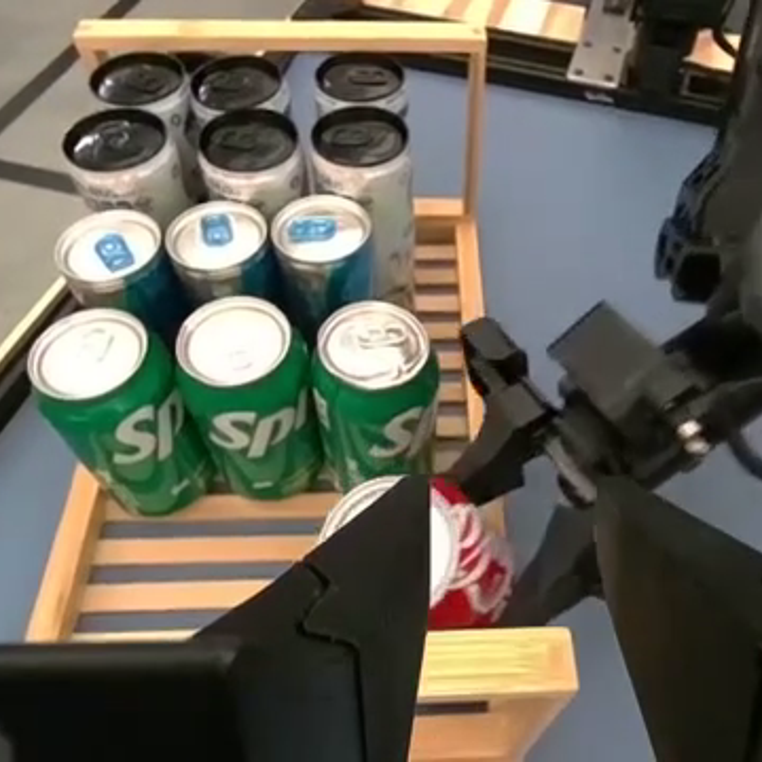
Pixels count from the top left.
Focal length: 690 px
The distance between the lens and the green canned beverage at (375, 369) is 325 mm.
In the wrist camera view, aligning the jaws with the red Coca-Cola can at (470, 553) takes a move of 2 mm left and 106 mm down.
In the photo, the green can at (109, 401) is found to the left of the gripper.
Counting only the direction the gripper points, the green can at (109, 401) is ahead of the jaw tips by 201 mm.
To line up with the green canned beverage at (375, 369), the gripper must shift left.
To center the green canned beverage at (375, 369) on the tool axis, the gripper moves 46 mm left and 48 mm down.
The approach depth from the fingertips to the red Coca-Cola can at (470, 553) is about 147 mm.
